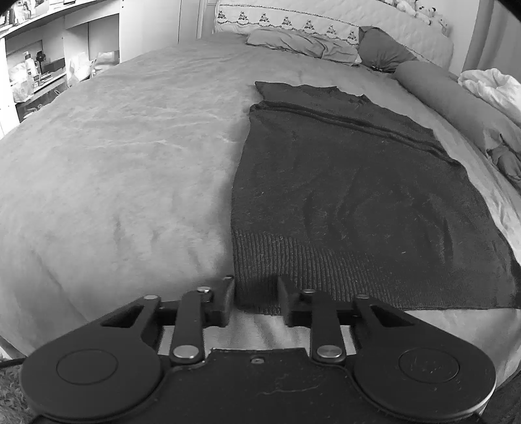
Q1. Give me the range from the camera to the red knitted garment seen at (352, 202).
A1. About 8.7 inches.

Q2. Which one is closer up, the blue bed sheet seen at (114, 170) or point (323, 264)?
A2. Point (323, 264).

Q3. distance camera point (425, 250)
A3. About 7.7 inches.

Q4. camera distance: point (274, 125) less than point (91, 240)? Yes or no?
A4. No.

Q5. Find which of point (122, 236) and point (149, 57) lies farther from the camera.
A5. Point (149, 57).

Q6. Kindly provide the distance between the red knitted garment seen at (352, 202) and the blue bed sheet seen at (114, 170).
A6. About 9.3 inches.

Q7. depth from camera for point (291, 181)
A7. About 8.9 inches.

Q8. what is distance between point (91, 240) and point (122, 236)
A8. About 1.1 inches.

